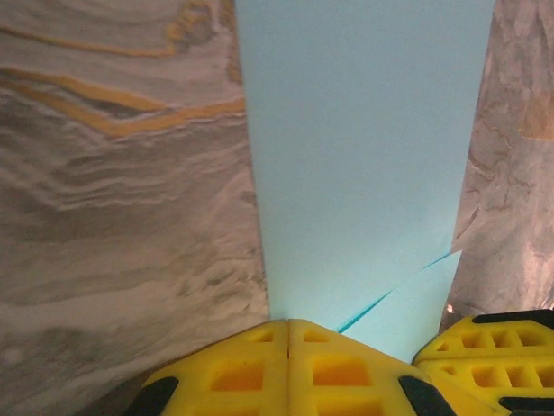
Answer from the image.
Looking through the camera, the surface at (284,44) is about 6.9 cm away.
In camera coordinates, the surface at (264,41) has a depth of 6.6 cm.
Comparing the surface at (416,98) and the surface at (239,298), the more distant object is the surface at (416,98).
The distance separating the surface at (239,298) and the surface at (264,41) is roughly 5.4 cm.
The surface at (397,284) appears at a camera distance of 13.4 cm.
